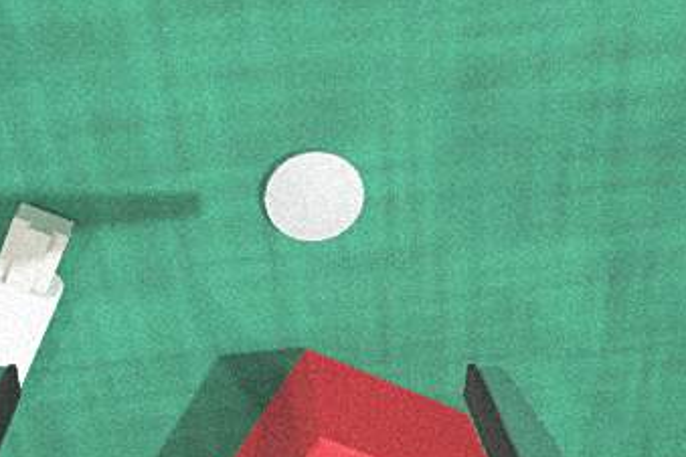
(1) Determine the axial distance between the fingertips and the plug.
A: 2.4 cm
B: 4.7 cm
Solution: B: 4.7 cm
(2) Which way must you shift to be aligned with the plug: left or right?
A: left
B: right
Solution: A: left
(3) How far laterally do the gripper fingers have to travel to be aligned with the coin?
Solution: right 1.5 cm
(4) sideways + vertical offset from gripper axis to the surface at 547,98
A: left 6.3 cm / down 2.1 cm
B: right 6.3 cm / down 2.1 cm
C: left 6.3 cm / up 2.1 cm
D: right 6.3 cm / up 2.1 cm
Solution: D: right 6.3 cm / up 2.1 cm
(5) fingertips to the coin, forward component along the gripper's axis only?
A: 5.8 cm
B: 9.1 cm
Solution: A: 5.8 cm
